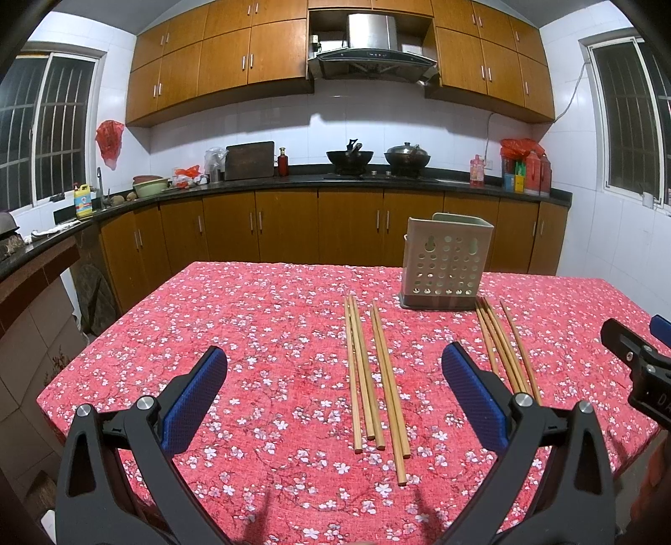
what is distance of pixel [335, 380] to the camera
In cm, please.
Maybe 26.1 centimetres.
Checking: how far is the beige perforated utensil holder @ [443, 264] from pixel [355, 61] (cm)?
It comes to 164.4 centimetres.
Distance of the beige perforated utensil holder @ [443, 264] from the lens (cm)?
The depth is 36.6 centimetres.
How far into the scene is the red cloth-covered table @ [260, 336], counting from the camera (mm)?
Close to 332 millimetres.
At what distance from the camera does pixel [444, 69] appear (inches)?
The depth is 49.7 inches.
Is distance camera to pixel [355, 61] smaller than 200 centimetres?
yes
